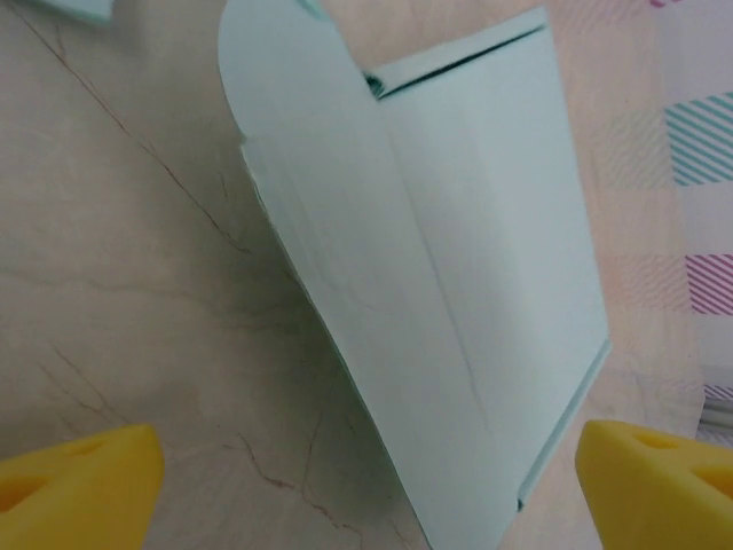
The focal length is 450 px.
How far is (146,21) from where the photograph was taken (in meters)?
0.11

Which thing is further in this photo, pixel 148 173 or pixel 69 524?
pixel 148 173

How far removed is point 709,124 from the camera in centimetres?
41.6

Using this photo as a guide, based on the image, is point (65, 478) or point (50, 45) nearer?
point (65, 478)

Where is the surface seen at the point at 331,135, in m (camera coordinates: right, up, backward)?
(-0.006, 0.031, -0.098)

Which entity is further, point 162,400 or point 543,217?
point 543,217

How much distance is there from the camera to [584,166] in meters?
0.29

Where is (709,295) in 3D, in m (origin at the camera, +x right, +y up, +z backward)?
(0.403, -0.021, -0.515)

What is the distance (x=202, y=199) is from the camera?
0.395 feet

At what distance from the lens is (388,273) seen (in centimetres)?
11.0

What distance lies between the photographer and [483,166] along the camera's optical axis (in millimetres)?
137

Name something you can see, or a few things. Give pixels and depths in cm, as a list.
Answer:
- paper box (458,253): 12.9 cm

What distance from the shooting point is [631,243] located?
362 millimetres

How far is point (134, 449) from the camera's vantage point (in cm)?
8.4

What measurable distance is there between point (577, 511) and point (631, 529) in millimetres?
272

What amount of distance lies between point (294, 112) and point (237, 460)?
3.82 inches

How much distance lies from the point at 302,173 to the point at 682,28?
17.88 inches

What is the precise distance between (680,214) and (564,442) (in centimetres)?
33.3
